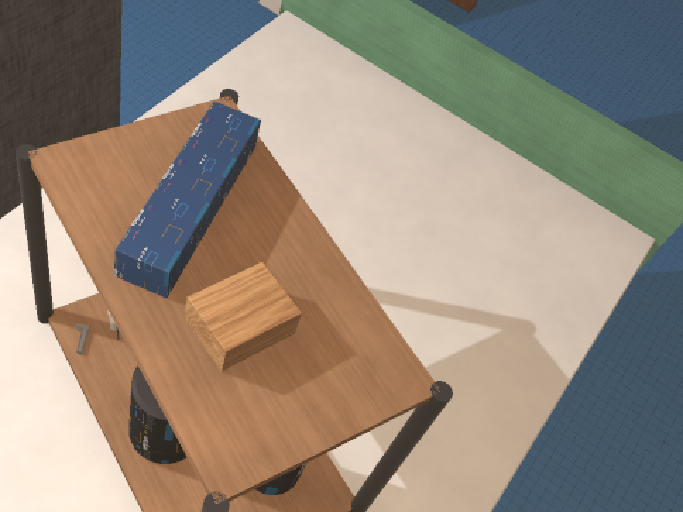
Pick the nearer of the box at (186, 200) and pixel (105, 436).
box at (186, 200)
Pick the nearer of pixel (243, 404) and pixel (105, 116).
pixel (243, 404)
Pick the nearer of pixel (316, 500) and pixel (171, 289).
pixel (171, 289)
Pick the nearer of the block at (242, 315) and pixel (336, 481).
block at (242, 315)
